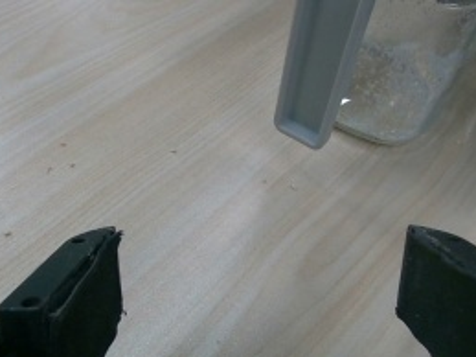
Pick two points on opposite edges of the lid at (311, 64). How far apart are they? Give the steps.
Physical size: about 2.2 cm
Edge pixels: (286, 57), (349, 76)
Size in the image = sqrt((349 - 286)^2 + (76 - 57)^2) = 66 px
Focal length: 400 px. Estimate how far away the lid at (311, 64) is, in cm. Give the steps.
Distance = focal length * physical size / size in the image = 400 * 2.2 / 66 = 13.3 cm
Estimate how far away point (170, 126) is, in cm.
19.0
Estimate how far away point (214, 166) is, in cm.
17.6
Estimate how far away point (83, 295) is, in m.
0.07
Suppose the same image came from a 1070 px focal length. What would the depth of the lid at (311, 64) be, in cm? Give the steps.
Distance = focal length * physical size / size in the image = 1070 * 2.2 / 66 = 35.7 cm
